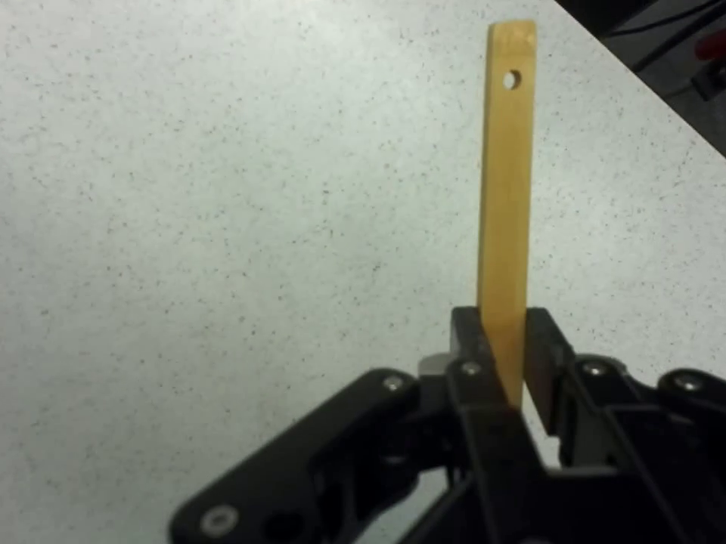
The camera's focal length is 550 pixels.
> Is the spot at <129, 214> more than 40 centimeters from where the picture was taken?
no
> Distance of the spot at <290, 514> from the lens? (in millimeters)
The depth is 87 millimeters.
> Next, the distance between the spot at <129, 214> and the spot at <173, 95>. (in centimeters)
It's about 6.7 centimeters.
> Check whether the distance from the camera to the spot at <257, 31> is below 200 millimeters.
no
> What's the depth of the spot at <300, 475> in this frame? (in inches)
Roughly 3.7 inches.
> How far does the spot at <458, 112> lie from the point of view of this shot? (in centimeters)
30.8 centimeters from the camera.
